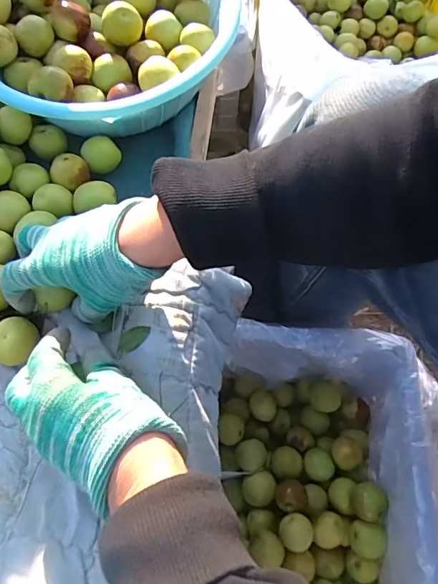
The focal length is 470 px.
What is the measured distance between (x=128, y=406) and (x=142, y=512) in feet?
0.202

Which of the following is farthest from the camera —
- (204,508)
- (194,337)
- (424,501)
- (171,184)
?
(424,501)

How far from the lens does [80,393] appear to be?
0.272 meters

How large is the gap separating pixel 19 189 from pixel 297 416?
436mm

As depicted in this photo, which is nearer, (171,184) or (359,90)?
(171,184)

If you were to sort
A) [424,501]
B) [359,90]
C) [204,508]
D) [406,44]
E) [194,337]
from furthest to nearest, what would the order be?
[406,44] > [424,501] > [194,337] > [359,90] > [204,508]

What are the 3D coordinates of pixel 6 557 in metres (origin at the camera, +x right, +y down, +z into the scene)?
(-0.138, 0.170, 0.318)

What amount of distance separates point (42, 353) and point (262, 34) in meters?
0.650

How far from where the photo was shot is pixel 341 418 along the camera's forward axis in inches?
24.33

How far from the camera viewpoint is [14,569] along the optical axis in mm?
315

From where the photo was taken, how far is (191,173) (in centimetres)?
28.7

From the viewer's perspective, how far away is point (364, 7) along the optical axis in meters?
0.841

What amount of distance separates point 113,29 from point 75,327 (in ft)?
0.933

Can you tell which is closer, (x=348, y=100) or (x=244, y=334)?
(x=348, y=100)

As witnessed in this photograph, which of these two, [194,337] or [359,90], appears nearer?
[359,90]

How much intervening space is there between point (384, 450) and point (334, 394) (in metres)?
0.093

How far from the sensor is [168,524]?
0.224 m

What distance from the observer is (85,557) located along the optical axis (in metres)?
0.321

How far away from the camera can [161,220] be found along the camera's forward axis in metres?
0.289

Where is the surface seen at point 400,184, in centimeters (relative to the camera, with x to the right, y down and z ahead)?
(10.0, -6.0, 25.8)

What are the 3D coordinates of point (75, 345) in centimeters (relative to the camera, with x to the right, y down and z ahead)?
(-11.5, 4.2, 37.7)

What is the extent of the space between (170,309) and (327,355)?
227 mm

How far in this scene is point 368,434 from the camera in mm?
596
